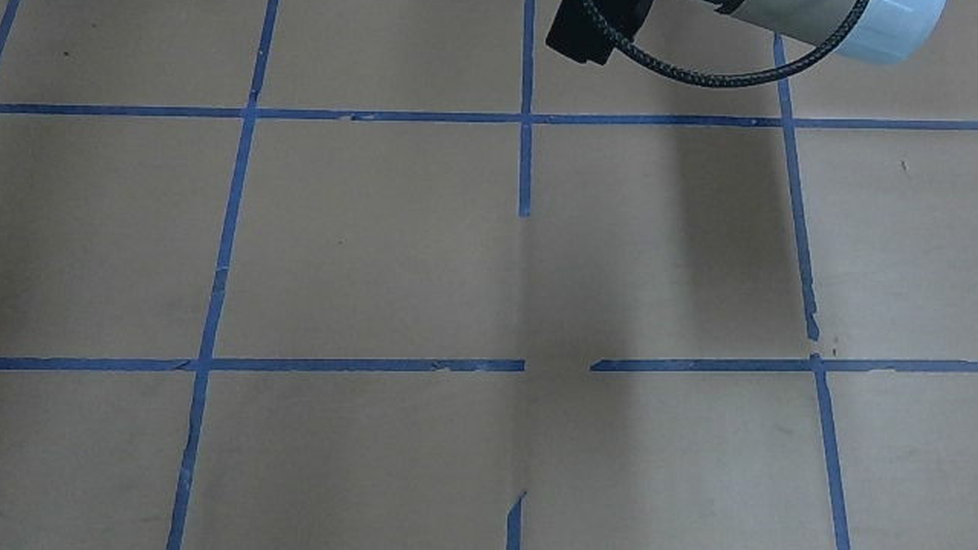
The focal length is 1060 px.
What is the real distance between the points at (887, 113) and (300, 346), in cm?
56.0
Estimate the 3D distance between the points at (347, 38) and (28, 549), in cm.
50.1
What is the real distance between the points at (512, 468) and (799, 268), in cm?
29.5
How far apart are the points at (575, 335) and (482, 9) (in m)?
0.35
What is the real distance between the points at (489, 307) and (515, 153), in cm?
15.2
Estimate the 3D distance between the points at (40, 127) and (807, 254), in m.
0.68
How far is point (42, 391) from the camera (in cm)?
82.7
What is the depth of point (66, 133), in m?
0.94
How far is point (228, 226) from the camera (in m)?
0.90
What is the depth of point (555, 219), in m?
0.92
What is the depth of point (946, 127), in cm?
98.8
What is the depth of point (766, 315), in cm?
88.3
